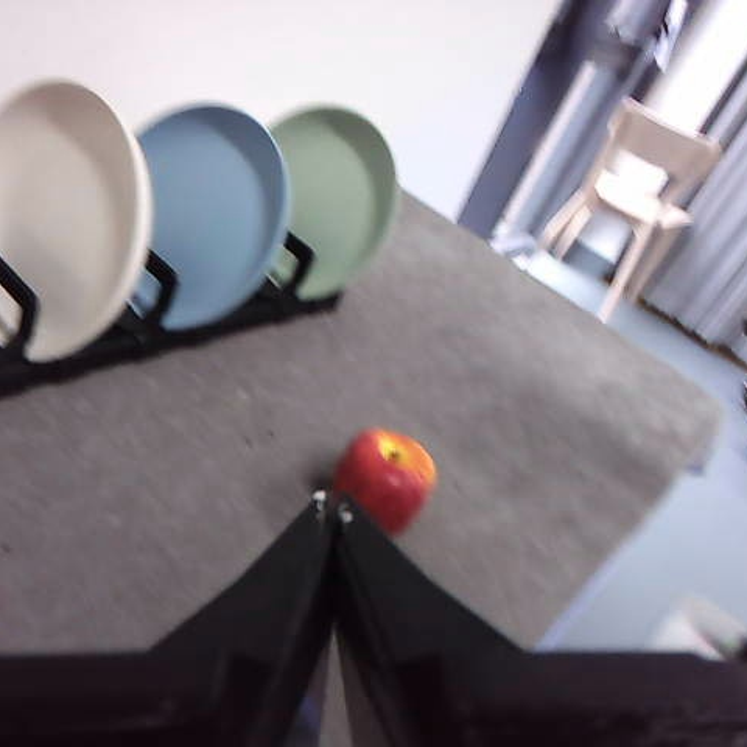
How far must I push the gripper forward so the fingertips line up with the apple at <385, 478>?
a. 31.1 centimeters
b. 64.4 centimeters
a
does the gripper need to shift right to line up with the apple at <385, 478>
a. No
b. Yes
b
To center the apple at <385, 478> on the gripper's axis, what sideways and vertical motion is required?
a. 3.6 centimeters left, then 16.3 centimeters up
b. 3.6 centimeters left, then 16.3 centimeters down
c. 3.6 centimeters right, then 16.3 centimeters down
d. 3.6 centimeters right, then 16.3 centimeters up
c
